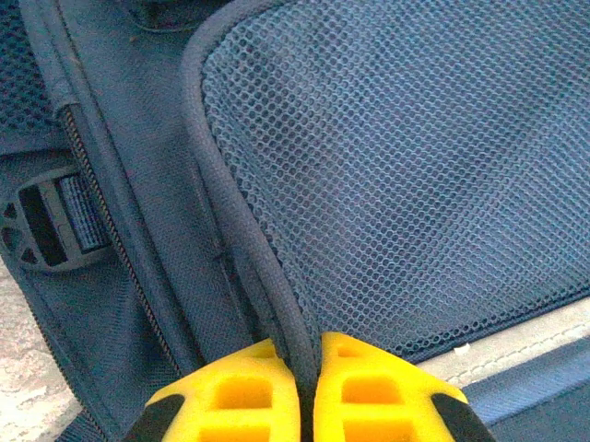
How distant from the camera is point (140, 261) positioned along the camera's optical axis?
0.12m

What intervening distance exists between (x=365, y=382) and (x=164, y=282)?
0.08 metres

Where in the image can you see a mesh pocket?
(415, 166)

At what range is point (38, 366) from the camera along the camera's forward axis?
139mm

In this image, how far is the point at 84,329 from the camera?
0.14 meters

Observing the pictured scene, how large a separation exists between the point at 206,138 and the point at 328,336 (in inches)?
2.14

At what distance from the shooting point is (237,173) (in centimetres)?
8.2

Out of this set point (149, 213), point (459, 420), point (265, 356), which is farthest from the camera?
point (149, 213)

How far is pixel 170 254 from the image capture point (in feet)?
0.39

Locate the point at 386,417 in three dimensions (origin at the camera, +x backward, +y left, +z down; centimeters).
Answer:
(-5.7, -1.4, 3.1)

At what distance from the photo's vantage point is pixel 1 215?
5.13 inches

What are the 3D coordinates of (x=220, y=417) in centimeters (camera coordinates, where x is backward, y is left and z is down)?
(-5.8, 1.3, 3.2)

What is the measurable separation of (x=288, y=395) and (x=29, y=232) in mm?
123

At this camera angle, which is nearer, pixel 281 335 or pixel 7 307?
pixel 281 335

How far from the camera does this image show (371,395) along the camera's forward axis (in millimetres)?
71

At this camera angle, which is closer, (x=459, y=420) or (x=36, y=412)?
(x=459, y=420)

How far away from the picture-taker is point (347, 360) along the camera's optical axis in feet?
0.25

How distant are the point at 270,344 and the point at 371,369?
0.03 metres
